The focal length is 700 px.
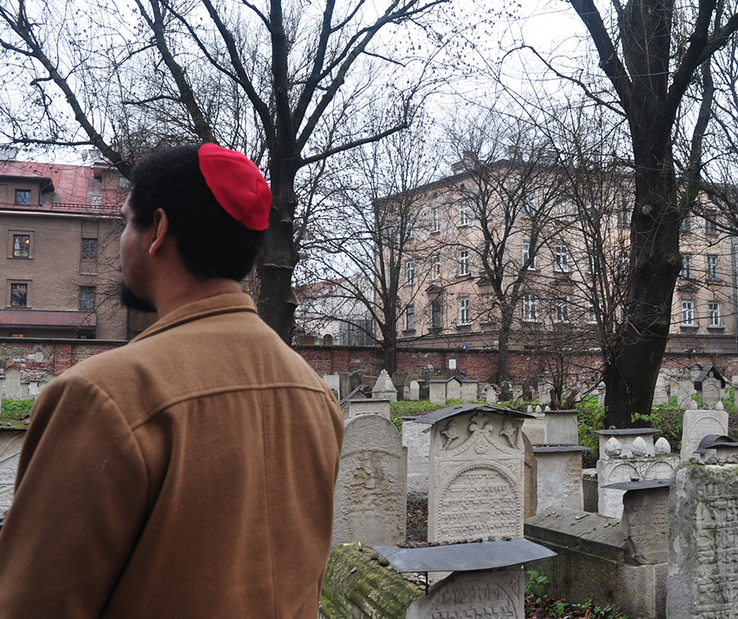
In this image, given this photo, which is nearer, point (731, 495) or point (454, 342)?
point (731, 495)

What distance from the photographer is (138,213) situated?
1531 mm

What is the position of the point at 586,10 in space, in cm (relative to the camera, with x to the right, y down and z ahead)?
(350, -482, 1138)

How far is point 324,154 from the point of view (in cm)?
1257

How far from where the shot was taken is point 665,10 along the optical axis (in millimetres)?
10732

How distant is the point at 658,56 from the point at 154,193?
37.6ft

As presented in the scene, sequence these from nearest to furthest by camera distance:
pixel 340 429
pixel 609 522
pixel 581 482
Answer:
pixel 340 429 < pixel 609 522 < pixel 581 482

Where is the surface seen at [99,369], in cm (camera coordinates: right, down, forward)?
(-48, 11, 124)

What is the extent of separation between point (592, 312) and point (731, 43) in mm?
6277

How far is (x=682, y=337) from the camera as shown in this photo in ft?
132

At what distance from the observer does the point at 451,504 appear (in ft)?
21.0

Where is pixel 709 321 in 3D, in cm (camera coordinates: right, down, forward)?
(2164, 75, 4494)

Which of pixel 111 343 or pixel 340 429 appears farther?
pixel 111 343

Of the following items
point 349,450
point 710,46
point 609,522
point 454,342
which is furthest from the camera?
point 454,342

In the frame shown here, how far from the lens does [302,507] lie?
159 cm

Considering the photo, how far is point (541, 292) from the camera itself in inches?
595

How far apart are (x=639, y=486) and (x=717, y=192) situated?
10.4 m

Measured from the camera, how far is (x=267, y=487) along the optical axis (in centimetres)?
147

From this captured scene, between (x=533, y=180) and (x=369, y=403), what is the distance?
443 inches

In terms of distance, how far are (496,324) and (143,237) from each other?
22.5m

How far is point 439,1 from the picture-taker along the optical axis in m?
12.5

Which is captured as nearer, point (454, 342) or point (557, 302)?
point (557, 302)

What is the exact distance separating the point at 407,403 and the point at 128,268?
19.7 metres
